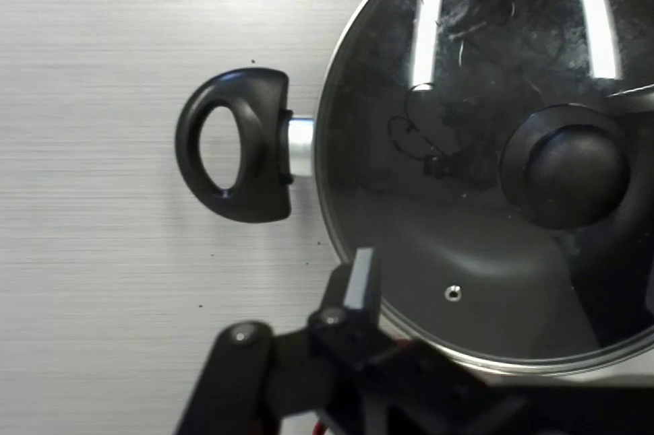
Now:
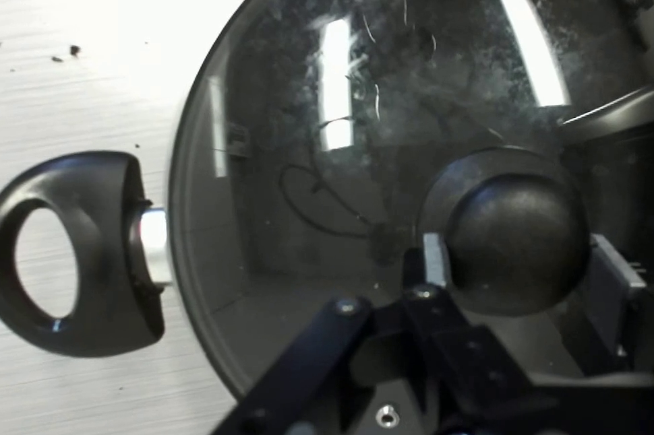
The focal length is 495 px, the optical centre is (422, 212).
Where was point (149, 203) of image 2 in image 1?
[291, 113]
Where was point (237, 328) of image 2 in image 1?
[350, 215]
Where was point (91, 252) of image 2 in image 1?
[254, 145]
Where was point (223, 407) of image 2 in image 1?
[299, 283]
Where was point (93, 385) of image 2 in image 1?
[198, 251]
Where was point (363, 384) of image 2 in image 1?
on the gripper
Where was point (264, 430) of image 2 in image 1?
on the gripper
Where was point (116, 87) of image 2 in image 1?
[245, 9]
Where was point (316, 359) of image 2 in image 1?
on the gripper
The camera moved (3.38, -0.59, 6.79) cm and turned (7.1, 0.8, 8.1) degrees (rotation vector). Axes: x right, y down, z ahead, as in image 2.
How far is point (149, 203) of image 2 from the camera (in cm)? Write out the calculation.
In image 1: (291, 113)
Lens distortion: small
Without the rotation = (291, 113) rotated by (-7.1, -0.8, -8.1) degrees = (277, 195)
Shift in x = 277 - 149 = 128 px
Pixels from centre = 277 - 422 = -145 px
Depth = (focal length * move right - pixels from centre * move ahead) / shift = (495 * 3.38 - (-145) * 6.79) / 128 = (1673.1 - (-984.55)) / 128 = 2657.65 / 128 = 20.8 cm
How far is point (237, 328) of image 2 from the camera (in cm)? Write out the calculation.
In image 1: (350, 215)
Lens distortion: small
Without the rotation = (350, 215) rotated by (-7.1, -0.8, -8.1) degrees = (348, 287)
Shift in x = 348 - 237 = 111 px
Pixels from centre = 348 - 422 = -74 px
Depth = (focal length * move right - pixels from centre * move ahead) / shift = (495 * 3.38 - (-74) * 6.79) / 111 = (1673.1 - (-502.46)) / 111 = 2175.56 / 111 = 19.6 cm
